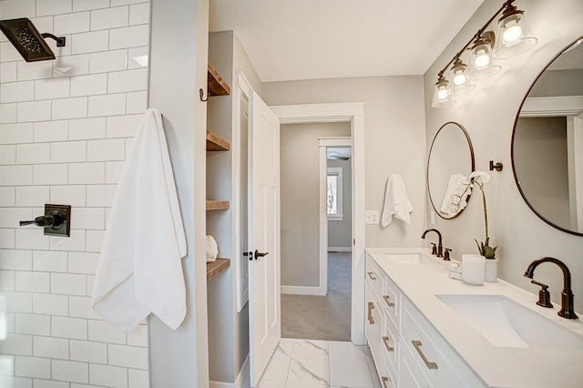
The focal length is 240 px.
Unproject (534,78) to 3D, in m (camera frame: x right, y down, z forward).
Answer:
(1.10, -0.52, 1.10)

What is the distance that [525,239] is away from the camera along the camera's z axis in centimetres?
117

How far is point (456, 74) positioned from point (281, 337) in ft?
8.55

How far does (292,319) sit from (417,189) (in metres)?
1.94

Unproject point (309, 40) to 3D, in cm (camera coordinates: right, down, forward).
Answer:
(13, -112, 178)

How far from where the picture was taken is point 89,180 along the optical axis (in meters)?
1.05

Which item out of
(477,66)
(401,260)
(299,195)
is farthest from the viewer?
(299,195)

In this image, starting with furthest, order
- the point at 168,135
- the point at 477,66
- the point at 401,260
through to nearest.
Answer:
the point at 401,260, the point at 477,66, the point at 168,135

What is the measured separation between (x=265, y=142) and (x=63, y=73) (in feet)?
3.89

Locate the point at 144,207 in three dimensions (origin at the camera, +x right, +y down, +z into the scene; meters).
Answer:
(-0.55, 0.05, 0.91)

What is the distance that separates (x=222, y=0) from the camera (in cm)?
142

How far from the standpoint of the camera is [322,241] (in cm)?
347

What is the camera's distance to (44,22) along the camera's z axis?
110 centimetres

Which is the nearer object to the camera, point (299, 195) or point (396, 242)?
point (396, 242)

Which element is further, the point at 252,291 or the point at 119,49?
the point at 252,291

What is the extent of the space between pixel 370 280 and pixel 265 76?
208cm

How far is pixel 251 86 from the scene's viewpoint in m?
2.09

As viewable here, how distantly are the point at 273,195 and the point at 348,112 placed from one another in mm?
1053

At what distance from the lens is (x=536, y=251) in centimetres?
111

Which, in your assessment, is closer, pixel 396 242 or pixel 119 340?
pixel 119 340

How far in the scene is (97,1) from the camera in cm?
106

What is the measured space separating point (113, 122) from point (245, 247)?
1173 millimetres

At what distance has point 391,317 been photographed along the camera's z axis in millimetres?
1401
